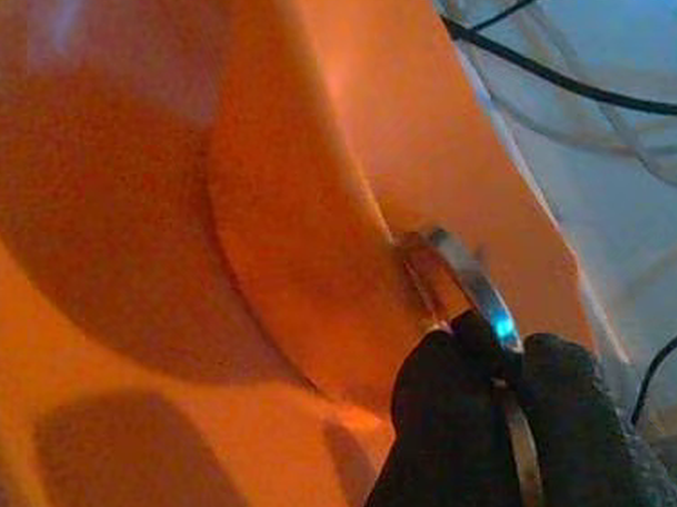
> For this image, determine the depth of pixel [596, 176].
50.4 cm
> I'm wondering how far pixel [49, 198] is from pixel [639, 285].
49.1 cm
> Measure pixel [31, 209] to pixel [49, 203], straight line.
0.5 cm
